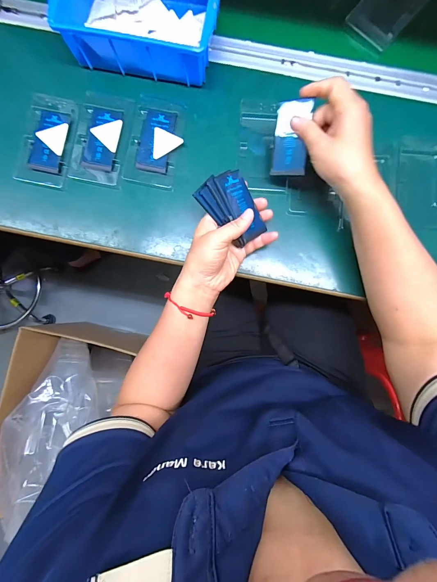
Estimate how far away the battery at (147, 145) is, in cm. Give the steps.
Edge pixels: (161, 111), (150, 171)
Real size ≈ 8.7 cm
Size in pixels = √((161 − 150)² + (171 − 111)²) = 61 px
Focal length ≈ 270 px
Depth = focal length × real size ÷ size in pixels = 270 × 8.7 ÷ 61 = 38.5 cm
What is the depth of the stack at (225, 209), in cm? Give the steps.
Edge pixels: (210, 176), (253, 240)
Real size ≈ 9.6 cm
Size in pixels = √((253 − 210)² + (240 − 176)²) = 77 px
Depth = focal length × real size ÷ size in pixels = 270 × 9.6 ÷ 77 = 33.7 cm
